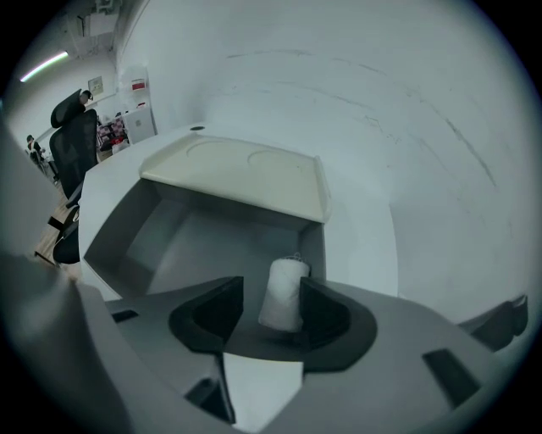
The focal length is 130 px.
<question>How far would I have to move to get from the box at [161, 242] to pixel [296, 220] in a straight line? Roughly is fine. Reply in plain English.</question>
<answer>The distance of the box at [161, 242] from pixel [296, 220] is about 173 millimetres.</answer>
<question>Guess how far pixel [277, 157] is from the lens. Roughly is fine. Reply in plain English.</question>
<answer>The z-distance from the camera to pixel [277, 157] is 173 millimetres.</answer>
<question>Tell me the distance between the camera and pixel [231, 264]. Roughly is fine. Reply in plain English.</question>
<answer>Seen from the camera, pixel [231, 264] lies at a depth of 135 millimetres.</answer>
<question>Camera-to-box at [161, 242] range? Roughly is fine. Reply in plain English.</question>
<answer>The camera depth at the box at [161, 242] is 133 millimetres.</answer>
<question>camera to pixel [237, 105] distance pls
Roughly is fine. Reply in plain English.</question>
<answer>Pixel [237, 105] lies at roughly 398 millimetres from the camera.</answer>
